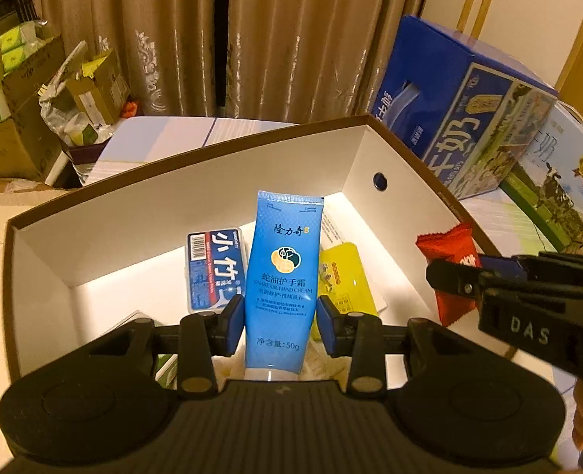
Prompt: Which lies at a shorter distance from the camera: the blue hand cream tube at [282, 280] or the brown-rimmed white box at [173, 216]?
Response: blue hand cream tube

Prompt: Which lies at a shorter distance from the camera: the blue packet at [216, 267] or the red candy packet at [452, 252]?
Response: red candy packet

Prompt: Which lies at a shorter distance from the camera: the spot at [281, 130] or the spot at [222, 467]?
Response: spot at [222, 467]

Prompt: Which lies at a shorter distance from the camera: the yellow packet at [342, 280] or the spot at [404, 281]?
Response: yellow packet at [342, 280]

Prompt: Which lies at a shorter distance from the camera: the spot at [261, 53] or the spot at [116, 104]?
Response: spot at [116, 104]

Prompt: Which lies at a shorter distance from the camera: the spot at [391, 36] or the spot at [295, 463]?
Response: spot at [295, 463]

